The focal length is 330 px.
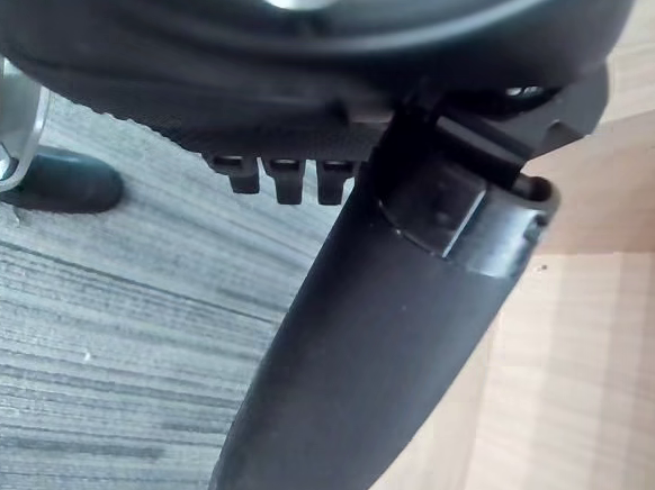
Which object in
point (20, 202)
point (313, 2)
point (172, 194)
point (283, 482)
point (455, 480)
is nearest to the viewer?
point (313, 2)

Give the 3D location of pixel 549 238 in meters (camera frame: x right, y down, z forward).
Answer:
(0.389, -0.011, 0.578)

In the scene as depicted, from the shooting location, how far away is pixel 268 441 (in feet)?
0.203

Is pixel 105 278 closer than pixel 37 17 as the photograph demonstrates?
No

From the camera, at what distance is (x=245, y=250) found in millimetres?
520

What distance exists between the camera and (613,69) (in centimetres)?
30.9

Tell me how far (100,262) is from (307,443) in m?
0.459

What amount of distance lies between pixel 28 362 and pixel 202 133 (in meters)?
0.467

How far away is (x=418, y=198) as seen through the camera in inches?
1.90

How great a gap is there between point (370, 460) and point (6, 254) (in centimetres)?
48.4

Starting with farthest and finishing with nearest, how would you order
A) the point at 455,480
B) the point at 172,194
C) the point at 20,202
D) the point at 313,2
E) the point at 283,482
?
1. the point at 455,480
2. the point at 172,194
3. the point at 20,202
4. the point at 283,482
5. the point at 313,2

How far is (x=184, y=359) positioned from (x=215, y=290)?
0.101 meters

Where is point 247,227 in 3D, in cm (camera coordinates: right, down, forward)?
(-12.5, -2.7, 52.2)

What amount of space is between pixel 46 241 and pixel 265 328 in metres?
0.293

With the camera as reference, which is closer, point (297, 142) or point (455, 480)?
point (297, 142)

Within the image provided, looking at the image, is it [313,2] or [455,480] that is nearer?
[313,2]

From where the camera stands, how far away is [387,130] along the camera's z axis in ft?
0.176

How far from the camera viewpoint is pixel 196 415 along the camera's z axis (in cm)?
46.7

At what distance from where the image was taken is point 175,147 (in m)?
0.480

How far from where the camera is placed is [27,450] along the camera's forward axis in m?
0.375

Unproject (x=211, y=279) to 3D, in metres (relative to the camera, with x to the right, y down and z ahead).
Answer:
(-0.169, 0.050, 0.489)

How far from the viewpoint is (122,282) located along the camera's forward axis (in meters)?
0.434
